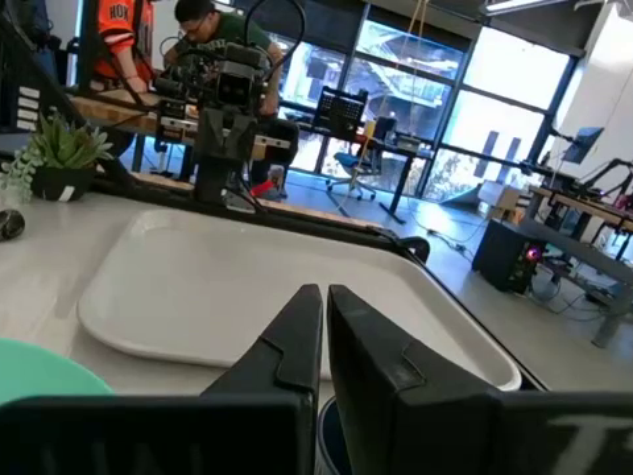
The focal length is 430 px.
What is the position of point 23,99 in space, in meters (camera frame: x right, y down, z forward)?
(-0.465, -0.218, 0.649)

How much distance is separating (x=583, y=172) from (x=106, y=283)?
172.89 inches

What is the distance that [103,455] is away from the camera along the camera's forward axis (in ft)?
0.115

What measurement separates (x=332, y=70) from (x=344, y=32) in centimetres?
40.3

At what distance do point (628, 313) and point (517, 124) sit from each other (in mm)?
2789

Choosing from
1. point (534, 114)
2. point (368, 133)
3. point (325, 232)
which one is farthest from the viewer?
point (534, 114)

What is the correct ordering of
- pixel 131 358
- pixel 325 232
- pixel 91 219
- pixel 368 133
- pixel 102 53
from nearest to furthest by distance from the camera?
pixel 131 358 → pixel 91 219 → pixel 325 232 → pixel 102 53 → pixel 368 133

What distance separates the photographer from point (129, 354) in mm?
349

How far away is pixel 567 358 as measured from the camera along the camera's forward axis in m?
2.543

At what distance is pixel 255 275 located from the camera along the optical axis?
1.843 ft

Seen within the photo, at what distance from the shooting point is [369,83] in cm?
482.2

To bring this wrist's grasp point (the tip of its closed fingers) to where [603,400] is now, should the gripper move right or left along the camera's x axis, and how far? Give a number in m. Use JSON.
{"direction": "right", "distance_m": 0.021}

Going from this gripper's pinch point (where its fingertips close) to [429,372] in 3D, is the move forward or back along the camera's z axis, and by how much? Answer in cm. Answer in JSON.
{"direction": "back", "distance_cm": 4.4}

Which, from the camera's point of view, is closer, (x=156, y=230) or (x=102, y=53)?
(x=156, y=230)

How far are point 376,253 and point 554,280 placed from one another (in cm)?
352.0

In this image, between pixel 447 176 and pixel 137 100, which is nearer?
pixel 137 100

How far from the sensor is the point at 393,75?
15.802 feet

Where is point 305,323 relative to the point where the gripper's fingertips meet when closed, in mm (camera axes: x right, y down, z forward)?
(-6, -2, -27)

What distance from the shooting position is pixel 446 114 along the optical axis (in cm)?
501.0

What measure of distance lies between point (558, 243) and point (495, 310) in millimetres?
822

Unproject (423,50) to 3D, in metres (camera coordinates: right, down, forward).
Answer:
(1.167, -2.040, 4.770)

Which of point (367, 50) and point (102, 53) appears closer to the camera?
point (102, 53)

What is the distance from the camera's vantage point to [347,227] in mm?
858

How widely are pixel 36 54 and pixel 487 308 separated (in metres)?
2.910

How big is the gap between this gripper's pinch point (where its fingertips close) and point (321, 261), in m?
0.566

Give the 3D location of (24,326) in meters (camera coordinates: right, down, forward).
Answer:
(-0.245, 0.075, 0.344)

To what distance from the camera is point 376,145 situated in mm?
4384
